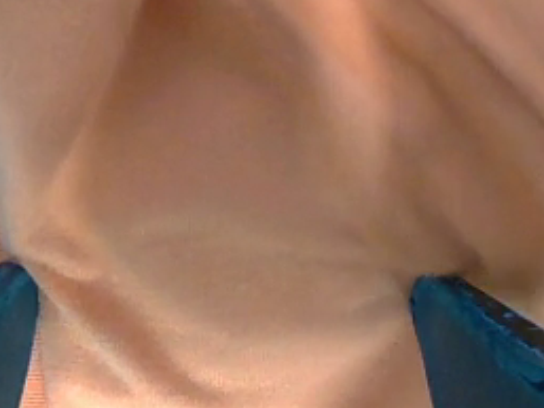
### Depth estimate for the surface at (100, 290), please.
approximately 13 centimeters

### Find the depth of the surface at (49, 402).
approximately 15 centimeters

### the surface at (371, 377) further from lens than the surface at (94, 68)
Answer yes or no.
yes

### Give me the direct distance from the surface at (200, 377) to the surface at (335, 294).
approximately 3 centimeters

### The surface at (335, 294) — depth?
approximately 13 centimeters

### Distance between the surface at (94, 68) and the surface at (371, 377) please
approximately 7 centimeters

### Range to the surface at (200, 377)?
approximately 14 centimeters

